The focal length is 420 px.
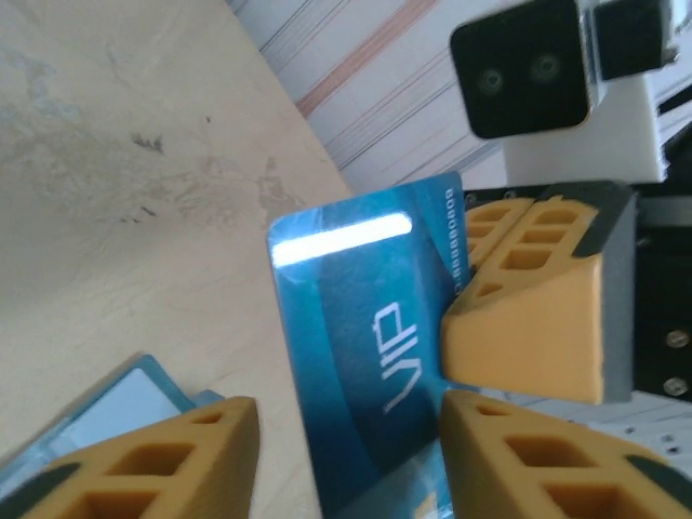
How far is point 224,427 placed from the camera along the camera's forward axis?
75 mm

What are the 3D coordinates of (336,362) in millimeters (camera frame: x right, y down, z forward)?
(-1, 18, 72)

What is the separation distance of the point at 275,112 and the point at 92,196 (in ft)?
1.085

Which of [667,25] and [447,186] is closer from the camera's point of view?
[447,186]

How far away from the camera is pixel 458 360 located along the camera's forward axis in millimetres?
92

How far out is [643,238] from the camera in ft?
0.446

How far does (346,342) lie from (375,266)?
0.046ft

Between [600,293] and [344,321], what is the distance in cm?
5.8

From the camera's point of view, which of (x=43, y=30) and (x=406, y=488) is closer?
(x=406, y=488)

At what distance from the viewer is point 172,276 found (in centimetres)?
31.8

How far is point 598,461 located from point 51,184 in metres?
0.326

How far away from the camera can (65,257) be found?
0.262 meters

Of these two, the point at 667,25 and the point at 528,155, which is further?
the point at 528,155

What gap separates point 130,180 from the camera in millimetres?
330

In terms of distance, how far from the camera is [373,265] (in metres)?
0.074

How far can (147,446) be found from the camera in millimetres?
71

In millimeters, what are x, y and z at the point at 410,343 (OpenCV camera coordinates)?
(14, 17, 84)

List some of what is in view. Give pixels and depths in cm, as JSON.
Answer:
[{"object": "blue VIP credit card", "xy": [357, 325], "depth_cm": 7.4}, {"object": "card holder", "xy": [98, 415], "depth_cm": 22.7}]
